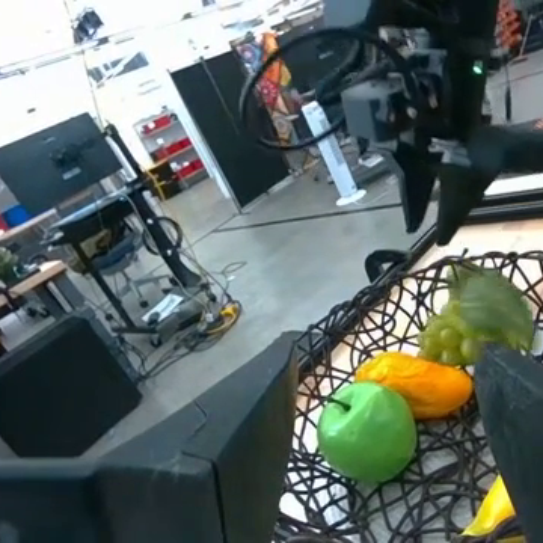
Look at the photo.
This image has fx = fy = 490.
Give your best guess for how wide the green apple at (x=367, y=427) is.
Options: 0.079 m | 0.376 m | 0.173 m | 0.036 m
0.079 m
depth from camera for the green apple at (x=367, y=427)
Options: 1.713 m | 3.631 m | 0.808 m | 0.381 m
0.381 m
